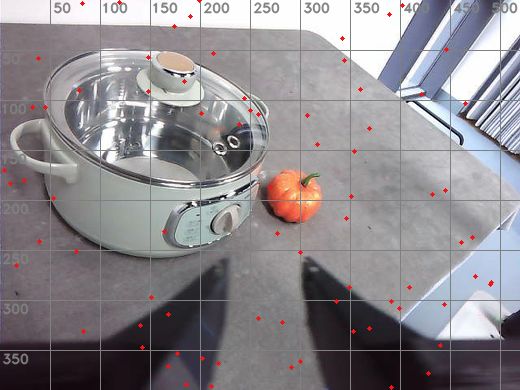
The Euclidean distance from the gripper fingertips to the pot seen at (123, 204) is 26.1 centimeters.
